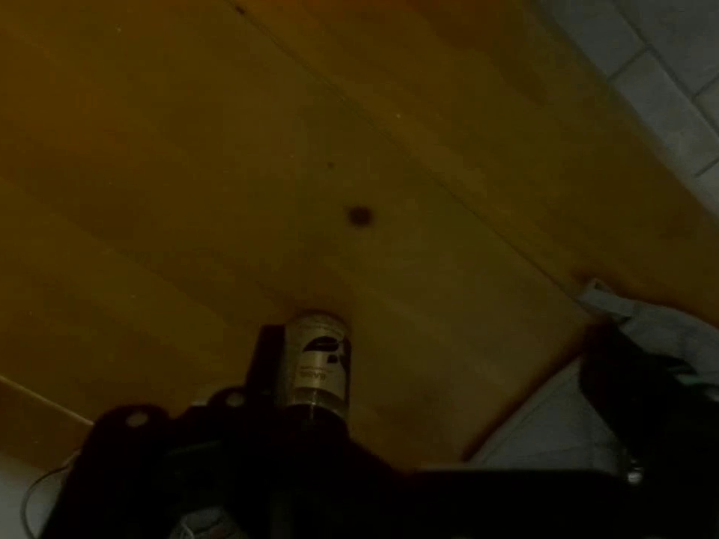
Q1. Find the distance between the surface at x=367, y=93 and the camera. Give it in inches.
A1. 10.3

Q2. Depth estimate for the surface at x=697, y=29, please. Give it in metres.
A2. 0.813

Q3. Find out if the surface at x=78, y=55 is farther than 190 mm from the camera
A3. yes

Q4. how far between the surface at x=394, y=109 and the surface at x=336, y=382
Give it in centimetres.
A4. 14.2

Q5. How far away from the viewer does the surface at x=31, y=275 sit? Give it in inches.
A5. 12.8

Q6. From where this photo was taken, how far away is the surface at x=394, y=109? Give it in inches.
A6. 10.4

